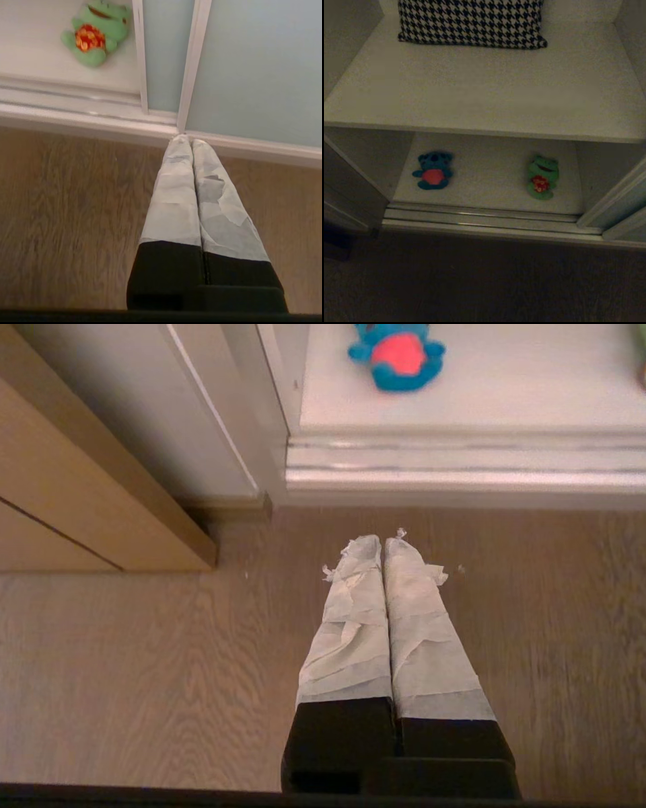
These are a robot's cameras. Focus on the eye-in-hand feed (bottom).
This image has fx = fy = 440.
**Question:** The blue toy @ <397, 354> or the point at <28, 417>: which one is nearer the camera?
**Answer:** the point at <28, 417>

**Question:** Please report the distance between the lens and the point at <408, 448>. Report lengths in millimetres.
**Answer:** It's roughly 699 mm from the lens.

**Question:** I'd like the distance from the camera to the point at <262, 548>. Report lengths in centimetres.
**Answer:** Around 74.4 cm.

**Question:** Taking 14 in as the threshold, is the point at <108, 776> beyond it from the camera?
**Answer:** yes

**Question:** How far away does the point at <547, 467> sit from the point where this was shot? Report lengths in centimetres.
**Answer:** Somewhere near 66.3 cm.

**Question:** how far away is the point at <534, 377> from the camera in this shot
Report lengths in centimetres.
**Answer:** I'd say 70.3 cm.

